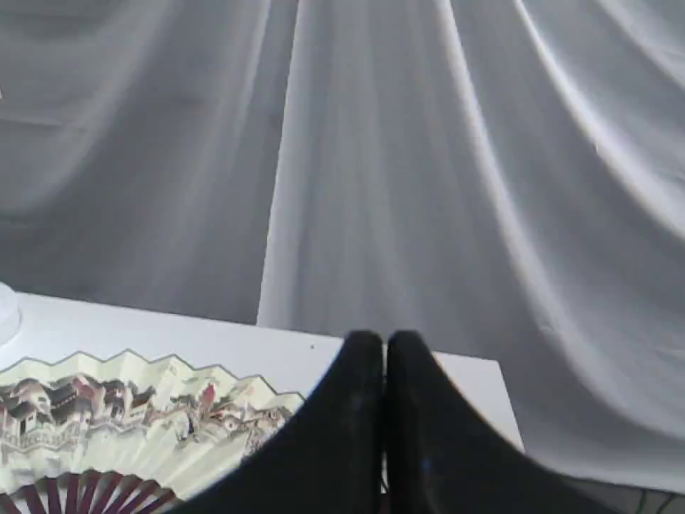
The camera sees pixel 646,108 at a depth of 1.55 m.
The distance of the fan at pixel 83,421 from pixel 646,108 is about 1.43 m.
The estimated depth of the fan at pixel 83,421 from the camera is 0.71 m.
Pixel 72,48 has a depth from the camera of 1.60 m.
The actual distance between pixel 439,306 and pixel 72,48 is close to 1.12 m.
